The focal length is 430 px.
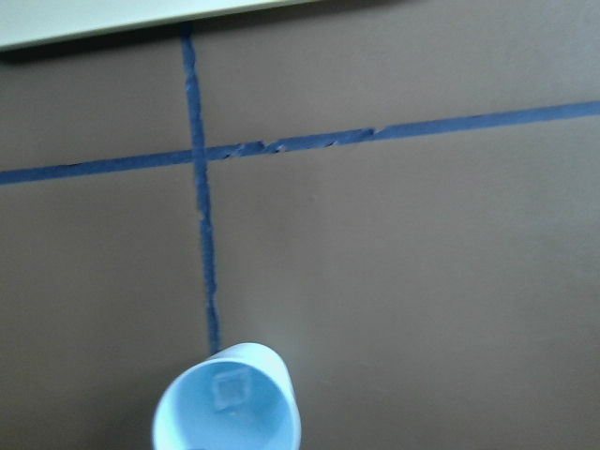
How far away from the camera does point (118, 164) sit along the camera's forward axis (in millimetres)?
320

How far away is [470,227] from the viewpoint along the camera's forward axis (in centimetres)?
31.2

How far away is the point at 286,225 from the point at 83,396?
0.634ft

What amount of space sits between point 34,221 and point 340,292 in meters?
0.232

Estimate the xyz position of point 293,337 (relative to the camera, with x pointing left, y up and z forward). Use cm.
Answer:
(0.5, -8.3, 31.3)

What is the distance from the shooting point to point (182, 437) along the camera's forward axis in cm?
25.5

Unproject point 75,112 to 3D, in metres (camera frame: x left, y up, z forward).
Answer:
(0.168, 0.082, 0.322)

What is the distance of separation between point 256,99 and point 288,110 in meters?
0.025

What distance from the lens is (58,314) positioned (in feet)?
1.043

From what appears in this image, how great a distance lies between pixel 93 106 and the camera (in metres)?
0.322

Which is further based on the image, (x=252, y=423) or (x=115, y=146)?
(x=115, y=146)

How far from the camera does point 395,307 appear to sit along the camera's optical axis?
0.312 m

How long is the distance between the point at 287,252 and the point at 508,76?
206 mm

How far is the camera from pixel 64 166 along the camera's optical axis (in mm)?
321

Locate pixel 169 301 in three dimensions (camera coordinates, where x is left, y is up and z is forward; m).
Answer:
(0.096, -0.057, 0.316)

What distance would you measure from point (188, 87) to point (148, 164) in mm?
64

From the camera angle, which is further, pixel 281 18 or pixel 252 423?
pixel 281 18

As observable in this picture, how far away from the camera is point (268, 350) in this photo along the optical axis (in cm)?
30.6

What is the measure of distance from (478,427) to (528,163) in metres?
0.192

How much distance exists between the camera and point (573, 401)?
306 mm
